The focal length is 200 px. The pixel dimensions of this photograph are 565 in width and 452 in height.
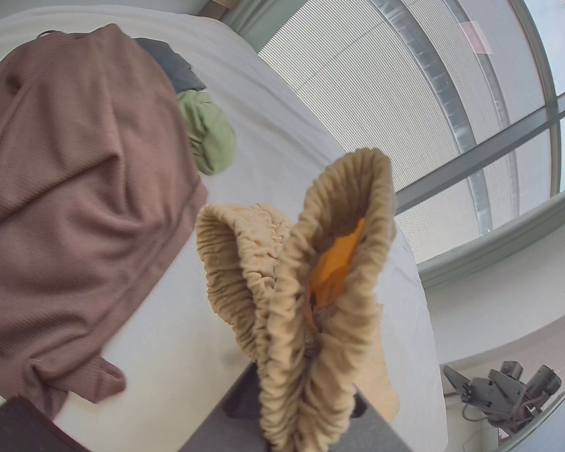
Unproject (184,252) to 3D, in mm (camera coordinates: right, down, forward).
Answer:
(-97, 26, 185)

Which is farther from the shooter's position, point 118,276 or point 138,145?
point 138,145

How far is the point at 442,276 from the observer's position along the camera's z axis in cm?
154.1

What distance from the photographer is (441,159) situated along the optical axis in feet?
3.76

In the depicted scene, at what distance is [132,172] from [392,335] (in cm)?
59.7

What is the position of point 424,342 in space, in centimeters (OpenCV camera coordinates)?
(61.2, 49.5, 65.6)

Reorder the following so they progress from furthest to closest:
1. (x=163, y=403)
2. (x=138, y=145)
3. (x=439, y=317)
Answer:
1. (x=439, y=317)
2. (x=138, y=145)
3. (x=163, y=403)

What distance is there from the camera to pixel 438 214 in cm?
130.8

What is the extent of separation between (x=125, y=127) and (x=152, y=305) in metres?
0.15

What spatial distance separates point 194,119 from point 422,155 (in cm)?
146.4

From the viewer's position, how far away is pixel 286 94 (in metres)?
0.76

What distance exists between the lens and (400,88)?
91.9 cm

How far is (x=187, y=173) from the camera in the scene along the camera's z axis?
212 mm

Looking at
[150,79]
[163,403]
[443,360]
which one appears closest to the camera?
[163,403]

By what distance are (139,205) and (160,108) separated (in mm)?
118

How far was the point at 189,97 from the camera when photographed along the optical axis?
0.22 metres

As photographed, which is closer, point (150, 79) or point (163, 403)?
point (163, 403)

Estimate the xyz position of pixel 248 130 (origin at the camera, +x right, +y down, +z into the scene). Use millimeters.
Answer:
(-68, -189, 373)

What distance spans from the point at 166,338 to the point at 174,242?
8.5 centimetres

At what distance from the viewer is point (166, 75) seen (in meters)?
0.20

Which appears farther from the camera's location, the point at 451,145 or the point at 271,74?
the point at 451,145

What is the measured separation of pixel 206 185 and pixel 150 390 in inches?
8.75

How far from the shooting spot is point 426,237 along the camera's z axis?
4.798 feet
